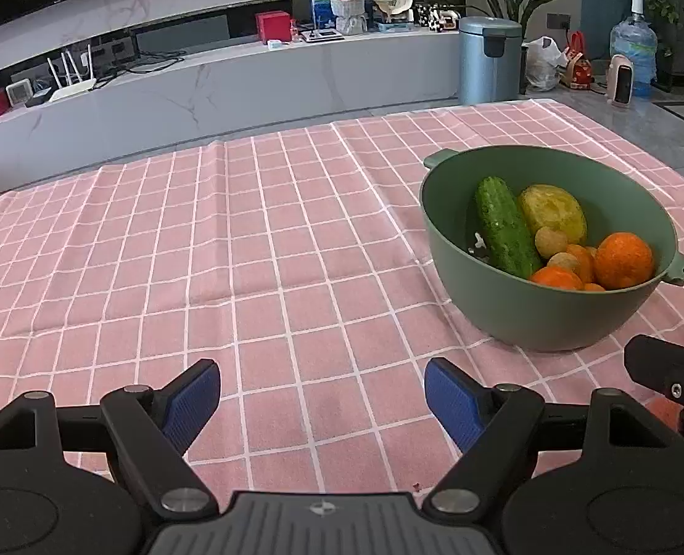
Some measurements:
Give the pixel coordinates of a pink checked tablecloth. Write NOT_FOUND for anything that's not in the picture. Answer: (196, 246)
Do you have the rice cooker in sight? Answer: No.
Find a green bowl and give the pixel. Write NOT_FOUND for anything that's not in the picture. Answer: (553, 320)
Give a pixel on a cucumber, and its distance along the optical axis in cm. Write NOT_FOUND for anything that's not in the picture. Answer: (502, 226), 33.2 centimeters
